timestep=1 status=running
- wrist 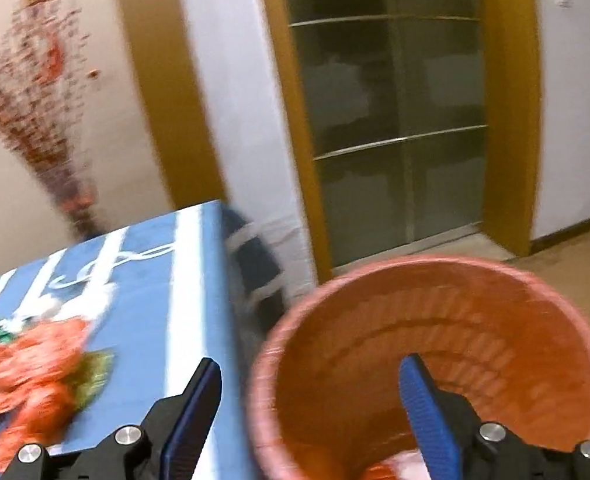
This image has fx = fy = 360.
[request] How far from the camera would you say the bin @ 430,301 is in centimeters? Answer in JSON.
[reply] {"value_cm": 35.5}
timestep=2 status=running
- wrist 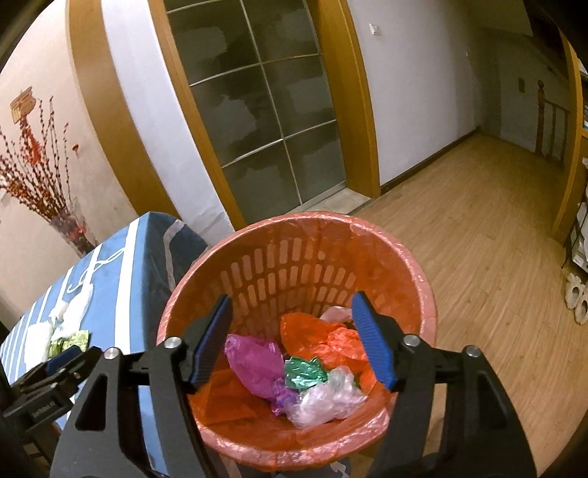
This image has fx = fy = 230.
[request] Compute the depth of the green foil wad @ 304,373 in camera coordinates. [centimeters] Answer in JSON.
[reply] {"value_cm": 30.2}
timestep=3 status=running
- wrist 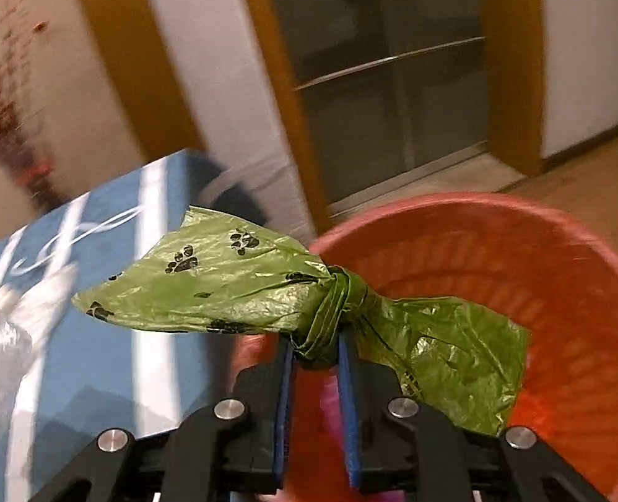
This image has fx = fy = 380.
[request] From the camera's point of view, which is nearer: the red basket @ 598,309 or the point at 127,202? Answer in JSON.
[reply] {"value": "red basket @ 598,309"}
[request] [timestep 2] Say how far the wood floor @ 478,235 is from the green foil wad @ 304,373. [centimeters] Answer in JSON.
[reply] {"value_cm": 136.4}
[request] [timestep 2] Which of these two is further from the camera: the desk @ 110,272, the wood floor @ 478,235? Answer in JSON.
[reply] {"value": "wood floor"}
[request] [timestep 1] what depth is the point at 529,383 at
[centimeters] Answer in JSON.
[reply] {"value_cm": 28.5}
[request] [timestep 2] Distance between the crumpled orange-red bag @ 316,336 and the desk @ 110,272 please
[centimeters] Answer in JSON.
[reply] {"value_cm": 37.7}
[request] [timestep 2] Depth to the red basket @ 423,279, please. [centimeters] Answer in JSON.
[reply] {"value_cm": 17.6}
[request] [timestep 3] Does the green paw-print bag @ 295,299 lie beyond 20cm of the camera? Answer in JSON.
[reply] {"value": false}
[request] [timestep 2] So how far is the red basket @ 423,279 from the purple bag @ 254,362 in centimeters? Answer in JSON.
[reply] {"value_cm": 25.0}
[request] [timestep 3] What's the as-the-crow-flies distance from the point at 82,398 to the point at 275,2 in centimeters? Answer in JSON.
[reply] {"value_cm": 118.3}
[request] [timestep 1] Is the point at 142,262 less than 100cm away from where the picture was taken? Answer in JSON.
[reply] {"value": true}
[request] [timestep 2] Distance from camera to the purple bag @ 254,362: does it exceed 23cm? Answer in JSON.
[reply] {"value": true}
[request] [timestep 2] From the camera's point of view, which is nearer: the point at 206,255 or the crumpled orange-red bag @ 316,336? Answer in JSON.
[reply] {"value": "point at 206,255"}
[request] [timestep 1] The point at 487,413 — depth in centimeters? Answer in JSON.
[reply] {"value_cm": 35.3}
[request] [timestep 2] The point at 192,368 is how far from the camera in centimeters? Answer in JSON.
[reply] {"value_cm": 6.3}
